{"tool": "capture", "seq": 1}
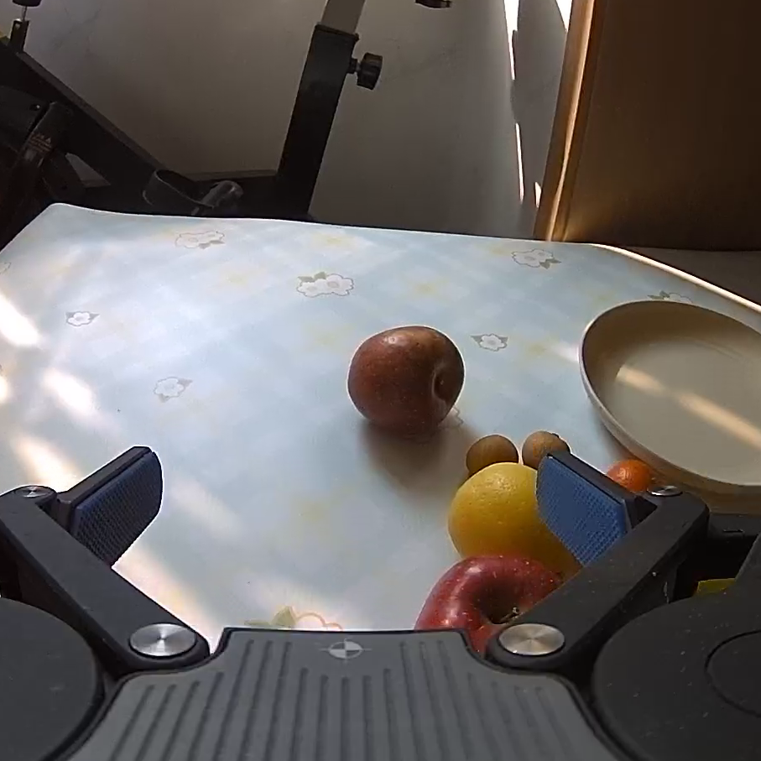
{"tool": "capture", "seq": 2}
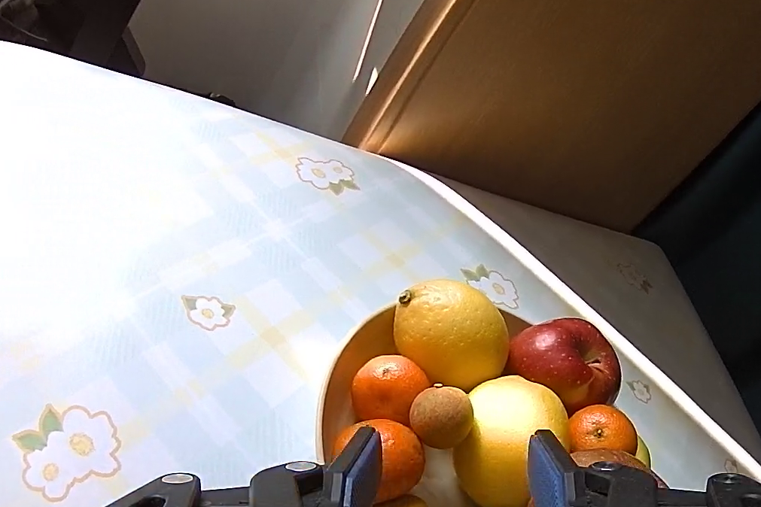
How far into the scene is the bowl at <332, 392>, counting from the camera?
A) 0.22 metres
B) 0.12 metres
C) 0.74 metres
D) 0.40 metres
A
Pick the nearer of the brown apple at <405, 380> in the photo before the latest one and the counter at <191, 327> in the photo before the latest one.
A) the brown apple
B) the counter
A
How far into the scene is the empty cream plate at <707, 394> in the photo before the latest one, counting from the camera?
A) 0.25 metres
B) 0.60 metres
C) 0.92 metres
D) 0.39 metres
D
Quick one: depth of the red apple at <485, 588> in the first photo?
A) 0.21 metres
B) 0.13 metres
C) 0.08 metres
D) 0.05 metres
A
